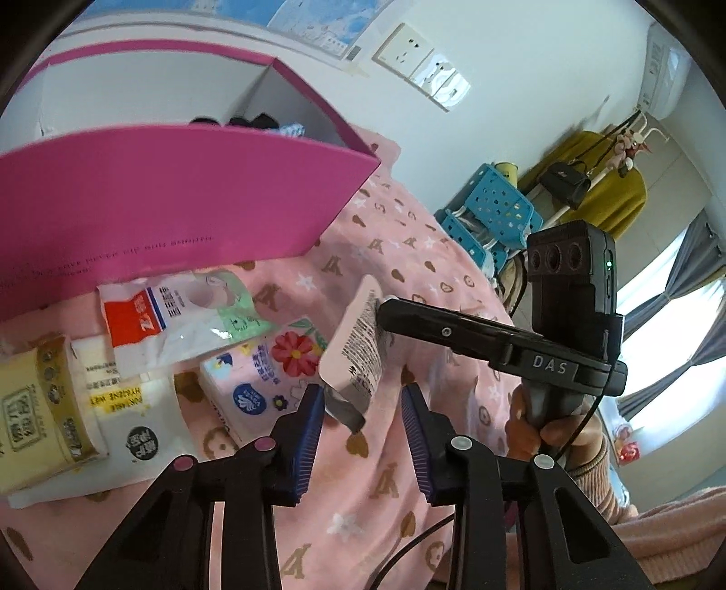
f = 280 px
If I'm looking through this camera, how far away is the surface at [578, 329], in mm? 140 millimeters
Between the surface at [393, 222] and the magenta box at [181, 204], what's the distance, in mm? 287 millimeters
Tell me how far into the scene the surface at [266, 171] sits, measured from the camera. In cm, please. 12.6 centimeters
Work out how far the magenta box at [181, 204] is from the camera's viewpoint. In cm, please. 11.0 centimeters
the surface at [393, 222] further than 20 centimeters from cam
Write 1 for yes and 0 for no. 1
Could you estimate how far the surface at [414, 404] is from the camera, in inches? 4.1 inches
